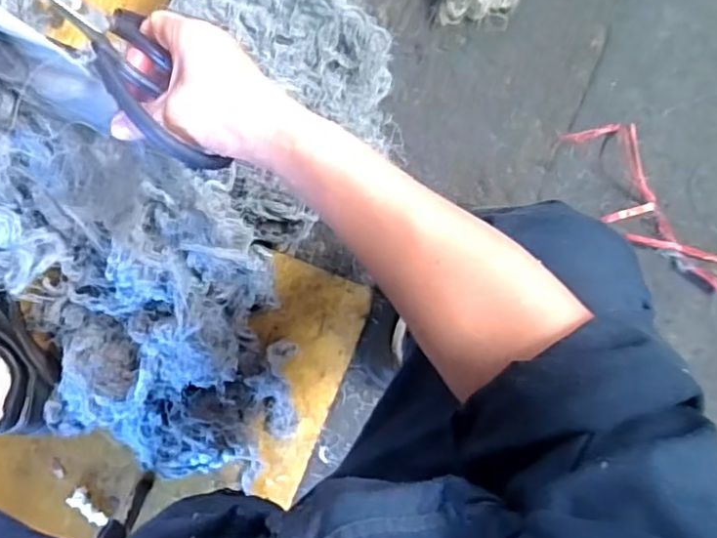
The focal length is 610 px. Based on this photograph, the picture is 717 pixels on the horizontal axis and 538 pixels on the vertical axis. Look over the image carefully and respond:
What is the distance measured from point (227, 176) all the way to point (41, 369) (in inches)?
13.76

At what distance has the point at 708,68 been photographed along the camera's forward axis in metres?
0.897

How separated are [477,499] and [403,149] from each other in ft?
2.073

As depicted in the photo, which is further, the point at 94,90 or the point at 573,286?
the point at 94,90

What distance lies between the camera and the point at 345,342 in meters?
0.817

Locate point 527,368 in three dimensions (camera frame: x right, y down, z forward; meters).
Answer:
(0.078, 0.046, 0.277)

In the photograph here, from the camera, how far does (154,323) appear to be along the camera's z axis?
2.296ft

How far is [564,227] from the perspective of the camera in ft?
1.188

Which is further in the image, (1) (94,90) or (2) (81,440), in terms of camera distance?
(2) (81,440)

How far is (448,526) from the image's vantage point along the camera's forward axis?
0.257m

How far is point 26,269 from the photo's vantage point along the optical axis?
41.7 centimetres

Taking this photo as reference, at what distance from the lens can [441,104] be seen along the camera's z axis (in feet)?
2.821

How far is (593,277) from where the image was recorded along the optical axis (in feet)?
1.133

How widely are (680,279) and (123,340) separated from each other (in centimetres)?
75.4

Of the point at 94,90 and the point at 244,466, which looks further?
the point at 244,466

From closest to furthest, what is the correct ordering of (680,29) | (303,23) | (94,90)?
(94,90) → (303,23) → (680,29)

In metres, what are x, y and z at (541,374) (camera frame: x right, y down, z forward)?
(0.083, 0.048, 0.272)

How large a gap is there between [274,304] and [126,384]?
195 millimetres

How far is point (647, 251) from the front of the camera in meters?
0.856

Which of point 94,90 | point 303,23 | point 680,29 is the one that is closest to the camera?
point 94,90

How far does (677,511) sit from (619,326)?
8.7 cm

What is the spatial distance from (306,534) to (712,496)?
16.6cm

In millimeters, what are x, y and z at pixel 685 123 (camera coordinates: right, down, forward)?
(484, -215, 889)
